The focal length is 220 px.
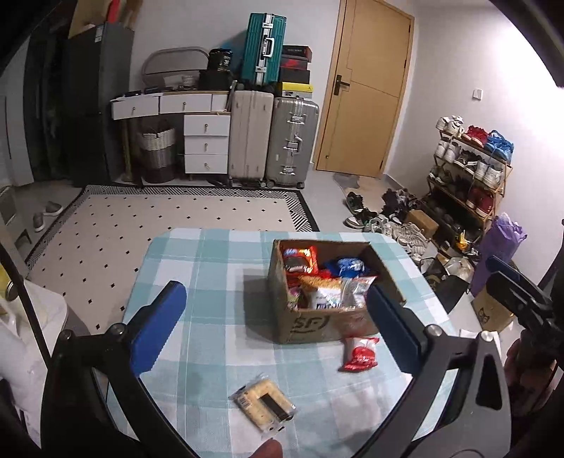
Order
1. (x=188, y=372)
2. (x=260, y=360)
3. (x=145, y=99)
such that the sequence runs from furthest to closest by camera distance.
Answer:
1. (x=145, y=99)
2. (x=260, y=360)
3. (x=188, y=372)

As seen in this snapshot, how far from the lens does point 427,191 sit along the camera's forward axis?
5.935ft

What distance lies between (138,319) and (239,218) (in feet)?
4.317

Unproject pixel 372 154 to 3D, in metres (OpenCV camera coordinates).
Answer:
(1.143, -0.784, 2.312)

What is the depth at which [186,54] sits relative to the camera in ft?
4.441

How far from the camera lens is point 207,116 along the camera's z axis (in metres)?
1.400

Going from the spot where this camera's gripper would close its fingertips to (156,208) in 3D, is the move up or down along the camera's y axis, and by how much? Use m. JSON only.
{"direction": "up", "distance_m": 0.122}

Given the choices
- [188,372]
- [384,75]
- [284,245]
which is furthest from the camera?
[384,75]

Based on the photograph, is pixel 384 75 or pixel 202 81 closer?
pixel 202 81

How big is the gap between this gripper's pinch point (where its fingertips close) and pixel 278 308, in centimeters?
22.6

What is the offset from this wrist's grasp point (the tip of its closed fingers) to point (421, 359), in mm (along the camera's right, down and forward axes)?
(52, 15, -78)

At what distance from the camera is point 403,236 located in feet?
4.418

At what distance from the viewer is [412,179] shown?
2.034 meters

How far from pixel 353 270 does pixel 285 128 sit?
1.398 m

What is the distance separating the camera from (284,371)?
279mm

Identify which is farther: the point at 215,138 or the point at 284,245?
the point at 215,138

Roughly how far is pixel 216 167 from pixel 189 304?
4.783 ft

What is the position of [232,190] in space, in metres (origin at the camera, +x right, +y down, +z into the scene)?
(-0.347, -0.238, 1.681)

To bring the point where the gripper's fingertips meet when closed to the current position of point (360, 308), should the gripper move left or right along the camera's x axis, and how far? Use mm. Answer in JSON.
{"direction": "right", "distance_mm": 121}

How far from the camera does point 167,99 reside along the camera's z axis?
125.6 cm

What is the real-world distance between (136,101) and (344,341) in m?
1.799

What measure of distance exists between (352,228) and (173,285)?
1480 millimetres

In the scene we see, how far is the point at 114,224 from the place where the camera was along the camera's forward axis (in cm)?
112.5

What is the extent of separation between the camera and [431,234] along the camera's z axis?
53.36 inches

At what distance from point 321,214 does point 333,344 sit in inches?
50.39

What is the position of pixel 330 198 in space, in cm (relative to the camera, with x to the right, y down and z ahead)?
(46.0, -19.1, 180.4)

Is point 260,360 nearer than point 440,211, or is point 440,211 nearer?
point 260,360
